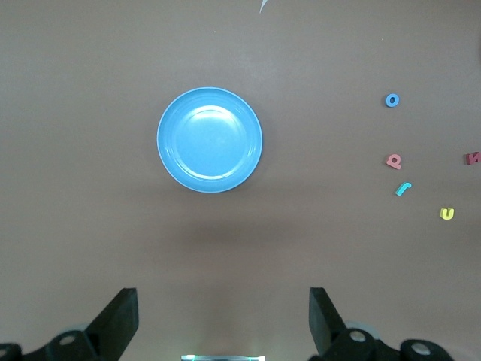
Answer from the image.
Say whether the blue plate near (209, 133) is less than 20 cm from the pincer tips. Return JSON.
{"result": false}
